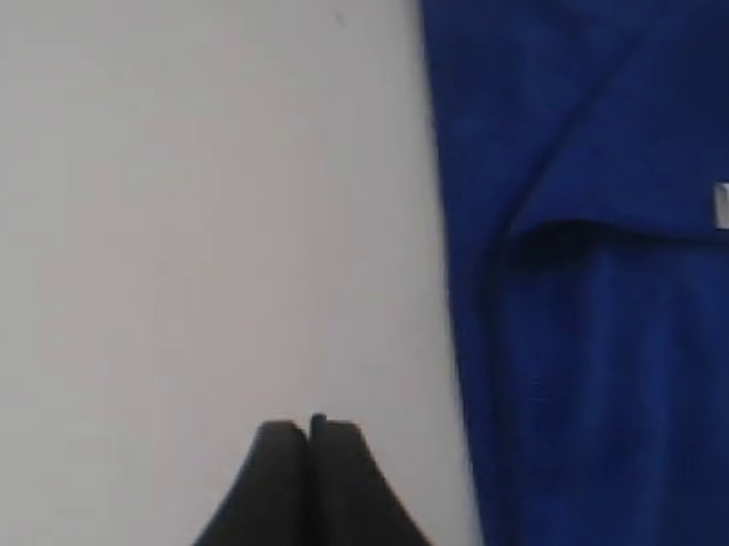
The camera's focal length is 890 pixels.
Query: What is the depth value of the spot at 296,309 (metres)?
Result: Close to 0.319 metres.
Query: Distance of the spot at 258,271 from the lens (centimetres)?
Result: I'd say 31.8 centimetres.
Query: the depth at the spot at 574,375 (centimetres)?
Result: The depth is 33.2 centimetres.
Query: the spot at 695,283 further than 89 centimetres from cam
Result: No
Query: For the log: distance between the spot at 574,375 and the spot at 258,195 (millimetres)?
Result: It comes to 133 millimetres.
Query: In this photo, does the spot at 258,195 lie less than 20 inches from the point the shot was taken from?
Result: Yes
